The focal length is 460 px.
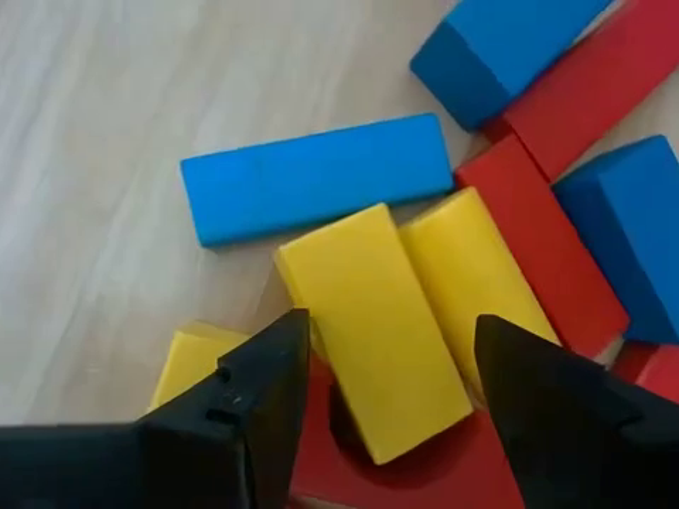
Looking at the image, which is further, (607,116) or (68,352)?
(607,116)

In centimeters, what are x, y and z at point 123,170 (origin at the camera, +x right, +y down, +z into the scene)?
(-6.1, -2.4, 13.1)

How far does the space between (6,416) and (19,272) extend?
0.038 metres

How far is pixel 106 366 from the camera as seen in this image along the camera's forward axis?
0.418 feet

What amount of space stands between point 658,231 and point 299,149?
0.357ft

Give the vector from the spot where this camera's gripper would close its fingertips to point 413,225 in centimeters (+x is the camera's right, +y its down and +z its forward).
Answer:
(0.7, -2.8, 1.6)

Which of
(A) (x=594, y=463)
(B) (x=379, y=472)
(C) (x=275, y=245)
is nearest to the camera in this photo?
(A) (x=594, y=463)

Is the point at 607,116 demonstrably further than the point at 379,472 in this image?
Yes

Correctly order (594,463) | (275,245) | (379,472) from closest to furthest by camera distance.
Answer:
(594,463), (379,472), (275,245)

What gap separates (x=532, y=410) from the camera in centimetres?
7.9

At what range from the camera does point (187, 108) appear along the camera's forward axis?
0.444 feet

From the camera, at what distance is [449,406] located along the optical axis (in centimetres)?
11.5

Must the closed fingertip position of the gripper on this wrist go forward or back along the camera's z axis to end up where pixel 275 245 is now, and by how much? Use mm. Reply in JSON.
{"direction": "forward", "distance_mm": 29}

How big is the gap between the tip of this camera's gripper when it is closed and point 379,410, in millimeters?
19

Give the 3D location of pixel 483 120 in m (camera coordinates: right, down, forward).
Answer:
(0.045, -0.042, 0.142)

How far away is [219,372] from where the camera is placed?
7.5 centimetres

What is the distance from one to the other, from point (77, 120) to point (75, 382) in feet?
0.236

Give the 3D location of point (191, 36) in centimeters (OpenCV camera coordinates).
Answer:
(-4.3, -6.4, 13.7)

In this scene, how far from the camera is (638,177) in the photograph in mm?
132

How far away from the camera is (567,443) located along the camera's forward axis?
6.9 centimetres

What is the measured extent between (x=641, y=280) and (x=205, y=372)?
0.414 ft

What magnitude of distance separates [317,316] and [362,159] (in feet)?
0.158

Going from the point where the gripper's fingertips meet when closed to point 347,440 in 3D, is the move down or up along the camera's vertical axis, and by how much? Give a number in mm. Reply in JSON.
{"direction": "down", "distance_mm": 28}

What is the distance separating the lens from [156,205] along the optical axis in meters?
0.132

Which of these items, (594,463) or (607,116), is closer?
(594,463)

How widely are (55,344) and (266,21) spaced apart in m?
0.111

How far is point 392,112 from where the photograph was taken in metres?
0.148
